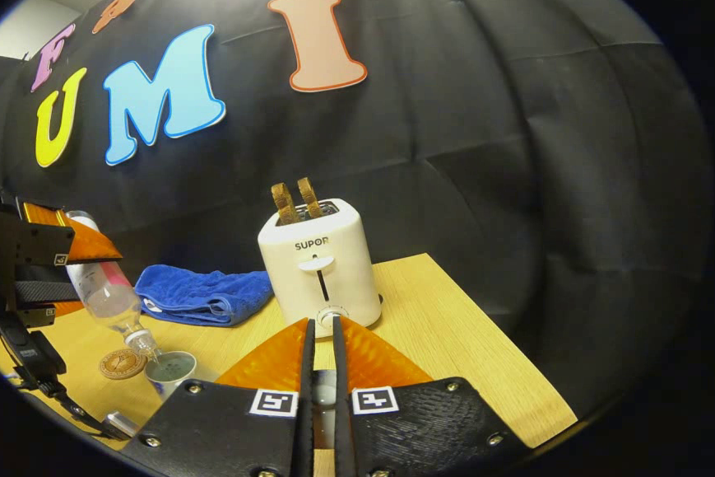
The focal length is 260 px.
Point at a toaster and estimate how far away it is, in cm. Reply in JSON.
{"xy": [313, 249], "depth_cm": 26.4}
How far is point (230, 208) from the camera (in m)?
0.512
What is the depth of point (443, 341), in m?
0.228
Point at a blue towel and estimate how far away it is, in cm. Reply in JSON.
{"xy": [192, 298], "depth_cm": 41.4}
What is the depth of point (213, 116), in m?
0.459
